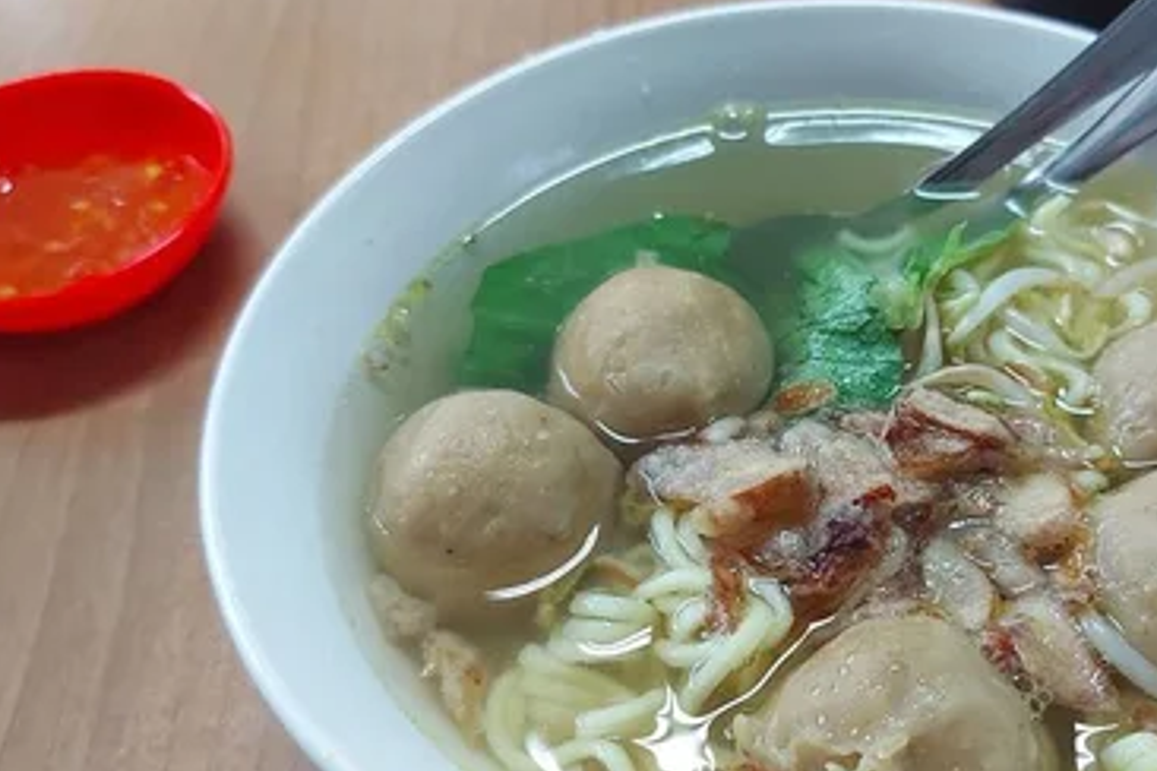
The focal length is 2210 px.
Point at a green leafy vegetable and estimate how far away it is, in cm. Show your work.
Pixel: (564, 285)
Opposite edges: (459, 361), (719, 222)
Apparent span = sqrt((719 - 459)^2 + (361 - 222)^2) = 295 px
Actual span: about 4.5 cm
Depth = focal length * actual span / apparent span = 2210 * 4.5 / 295 = 33.7 cm
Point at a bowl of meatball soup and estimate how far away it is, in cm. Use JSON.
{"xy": [845, 500], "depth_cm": 31.0}
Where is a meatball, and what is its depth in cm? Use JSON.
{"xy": [908, 750], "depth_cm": 26.6}
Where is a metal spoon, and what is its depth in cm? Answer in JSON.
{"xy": [1130, 33], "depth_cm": 33.6}
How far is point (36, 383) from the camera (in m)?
0.357
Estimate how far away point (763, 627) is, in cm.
30.2
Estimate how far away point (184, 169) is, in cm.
38.8
